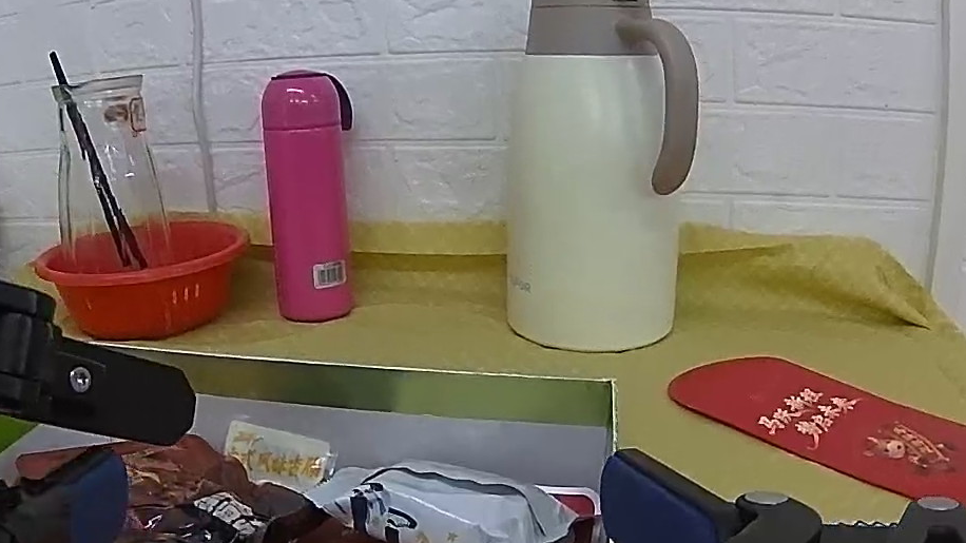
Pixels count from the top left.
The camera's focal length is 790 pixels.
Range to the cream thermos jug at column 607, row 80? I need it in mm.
499mm
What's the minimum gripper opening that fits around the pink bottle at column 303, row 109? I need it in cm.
6.1cm
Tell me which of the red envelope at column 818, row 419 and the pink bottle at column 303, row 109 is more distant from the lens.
The pink bottle
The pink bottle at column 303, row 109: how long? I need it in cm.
19.9cm
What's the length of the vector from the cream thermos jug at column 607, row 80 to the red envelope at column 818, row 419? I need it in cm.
25.7cm
